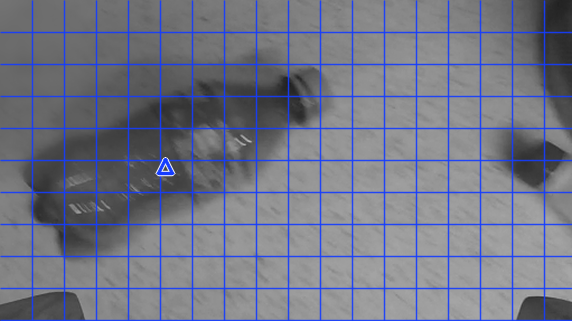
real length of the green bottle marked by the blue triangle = 6 inches
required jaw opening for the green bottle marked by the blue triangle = 2 inches
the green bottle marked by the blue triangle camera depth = 8 inches
